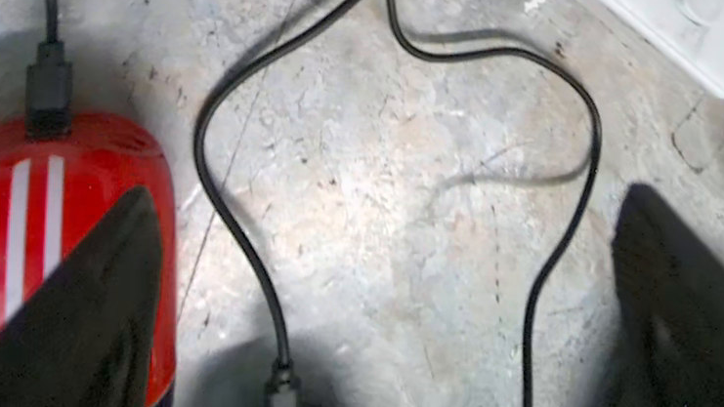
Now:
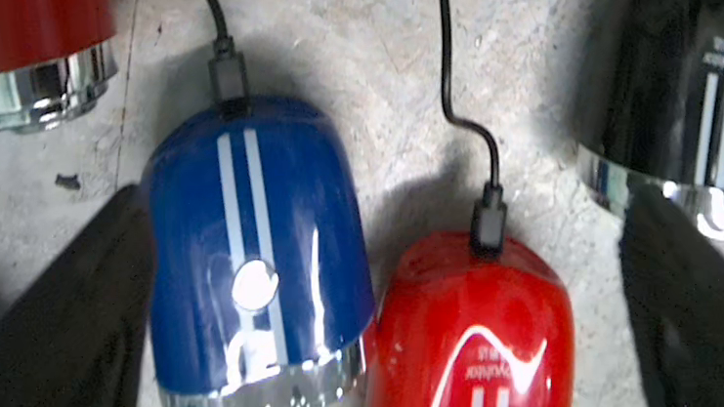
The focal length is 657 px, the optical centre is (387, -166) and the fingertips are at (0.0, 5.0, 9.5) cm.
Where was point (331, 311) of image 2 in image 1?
out of view
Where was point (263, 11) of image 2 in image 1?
[315, 308]
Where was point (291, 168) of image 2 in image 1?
out of view
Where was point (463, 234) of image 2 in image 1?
out of view
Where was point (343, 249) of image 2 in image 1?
out of view
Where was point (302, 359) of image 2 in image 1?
out of view
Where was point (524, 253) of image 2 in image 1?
out of view
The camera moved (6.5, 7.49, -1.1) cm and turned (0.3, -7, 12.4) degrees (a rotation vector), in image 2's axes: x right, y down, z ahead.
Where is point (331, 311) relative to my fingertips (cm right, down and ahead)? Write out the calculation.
Same point in image 1: out of view, so can't triangulate
Depth by eye ≈ 16.2 cm
Right of the camera ≈ -1.4 cm
Down from the camera ≈ 11.0 cm
From the fingertips = (right, down, depth) − fingertips = (-1.4, 11.0, 16.2) − (0.0, 5.0, 9.5) = (-1.4, 6.0, 6.7) cm
Between the fingers? no
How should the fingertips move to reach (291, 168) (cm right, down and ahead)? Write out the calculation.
Same point in image 1: out of view, so can't triangulate
Depth by eye ≈ 16.4 cm
Right of the camera ≈ -2.4 cm
Down from the camera ≈ 7.8 cm
From the fingertips = (right, down, depth) − fingertips = (-2.4, 7.8, 16.4) − (0.0, 5.0, 9.5) = (-2.4, 2.8, 6.9) cm
Between the fingers? no
